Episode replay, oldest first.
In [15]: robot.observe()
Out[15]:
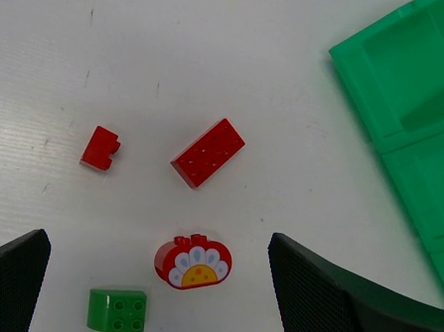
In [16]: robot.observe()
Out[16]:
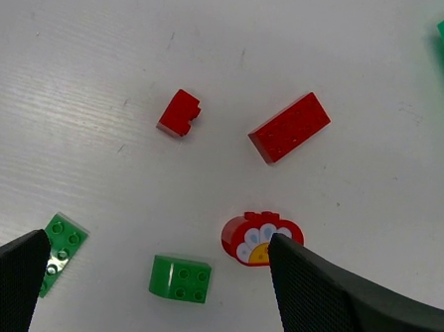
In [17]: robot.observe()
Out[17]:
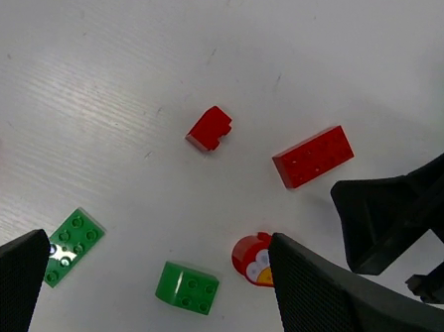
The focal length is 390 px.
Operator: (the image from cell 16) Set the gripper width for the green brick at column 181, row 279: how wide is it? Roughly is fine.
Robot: Side to side, the width of the green brick at column 181, row 279 is about 3 cm.
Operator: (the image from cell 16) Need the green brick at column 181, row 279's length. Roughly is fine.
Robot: Based on the photo, the length of the green brick at column 181, row 279 is estimated at 5 cm.
